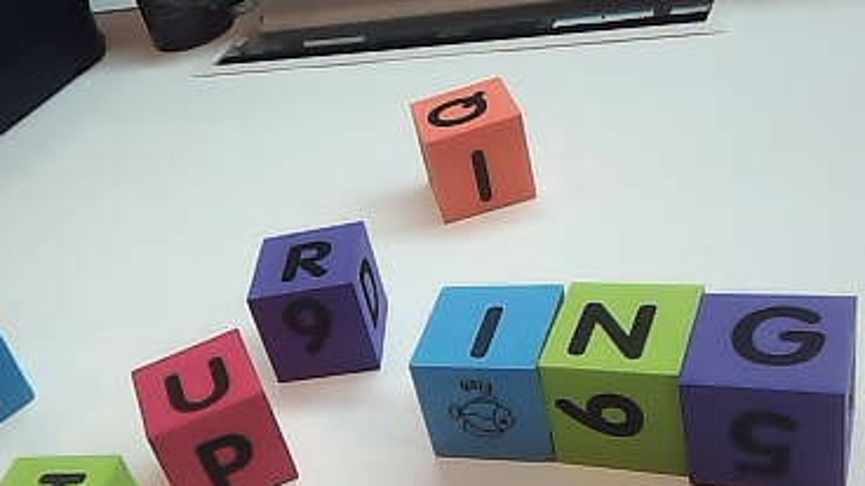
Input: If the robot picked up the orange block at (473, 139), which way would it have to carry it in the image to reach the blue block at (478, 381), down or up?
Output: Down
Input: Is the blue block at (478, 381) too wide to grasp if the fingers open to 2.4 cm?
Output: Yes
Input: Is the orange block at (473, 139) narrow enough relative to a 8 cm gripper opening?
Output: Yes
